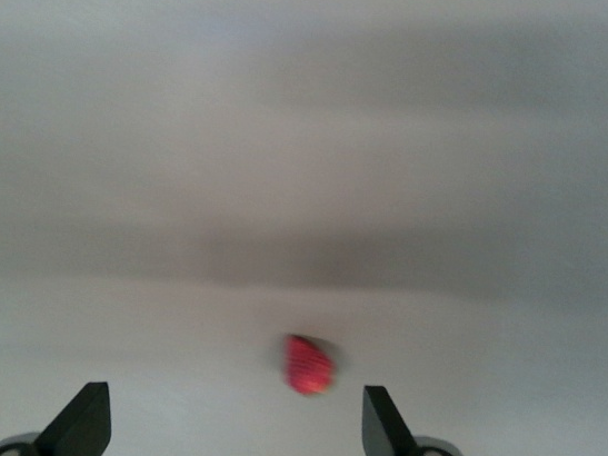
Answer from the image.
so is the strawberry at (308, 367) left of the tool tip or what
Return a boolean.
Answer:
False
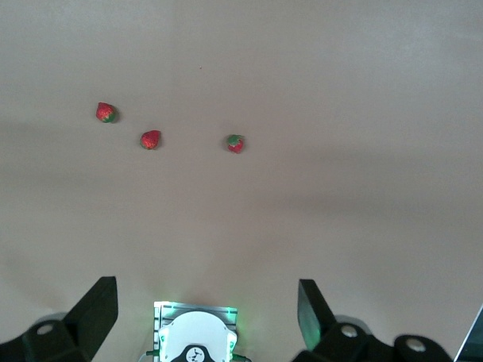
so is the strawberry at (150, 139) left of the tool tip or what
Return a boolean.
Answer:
True
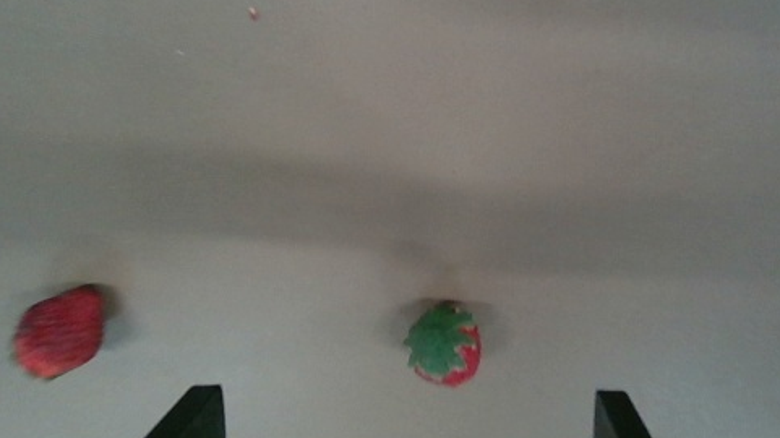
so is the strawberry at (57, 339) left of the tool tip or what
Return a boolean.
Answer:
True
